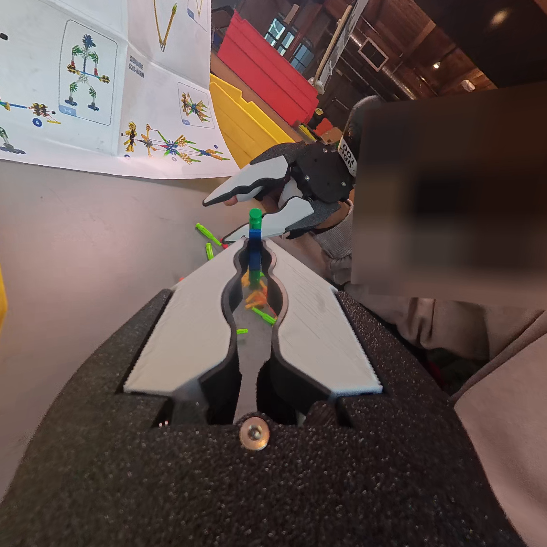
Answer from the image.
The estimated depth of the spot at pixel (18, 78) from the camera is 19.7 cm.
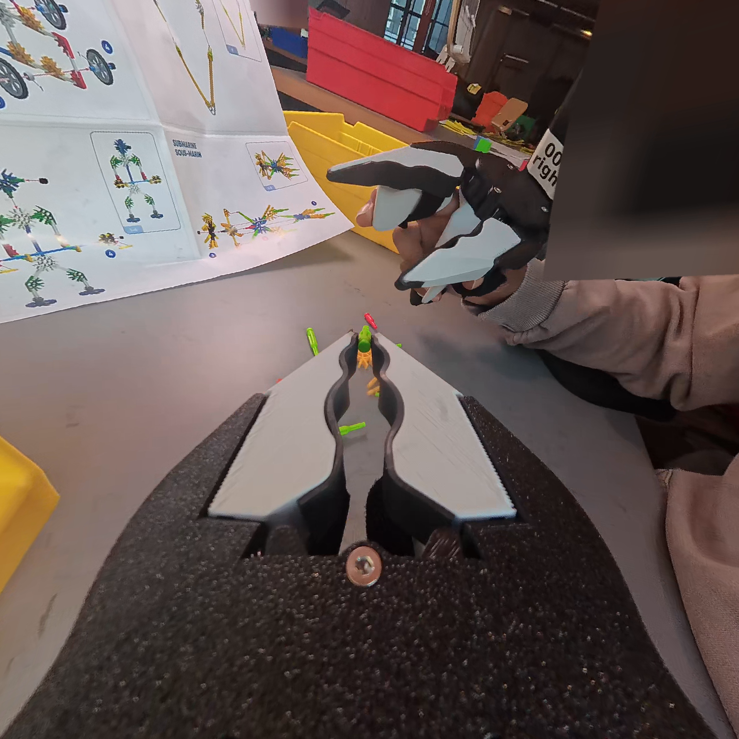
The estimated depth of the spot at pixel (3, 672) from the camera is 11.4 cm.
